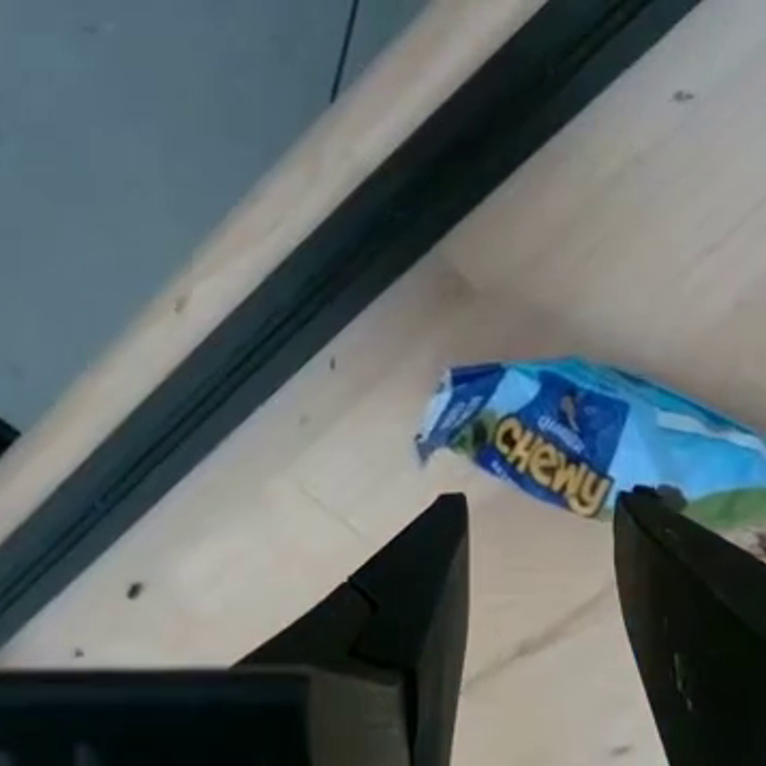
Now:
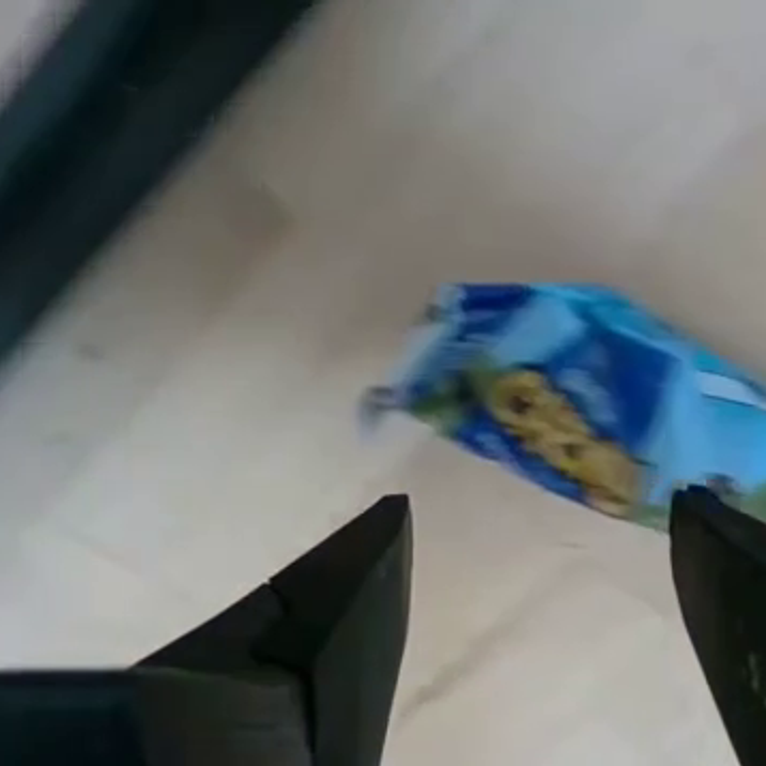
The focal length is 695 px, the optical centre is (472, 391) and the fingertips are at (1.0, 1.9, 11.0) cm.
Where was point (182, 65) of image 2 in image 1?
[431, 205]
